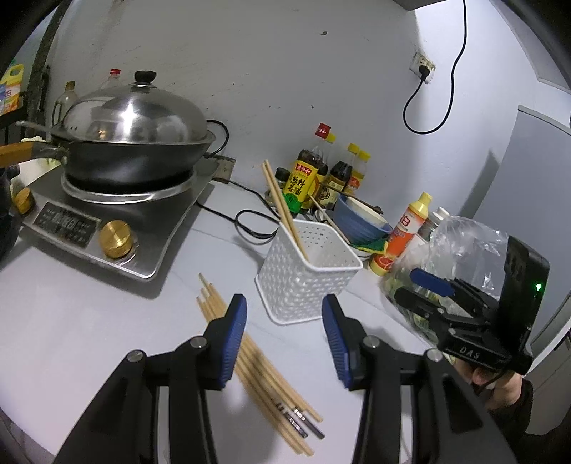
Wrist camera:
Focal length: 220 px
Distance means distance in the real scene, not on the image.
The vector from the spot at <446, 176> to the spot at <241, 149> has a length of 79cm.
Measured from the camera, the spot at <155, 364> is 7cm away.
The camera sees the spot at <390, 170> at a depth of 65cm.
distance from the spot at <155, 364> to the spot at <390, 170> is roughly 78cm
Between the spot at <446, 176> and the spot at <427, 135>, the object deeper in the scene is the spot at <446, 176>.
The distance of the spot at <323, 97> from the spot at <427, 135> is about 40cm.
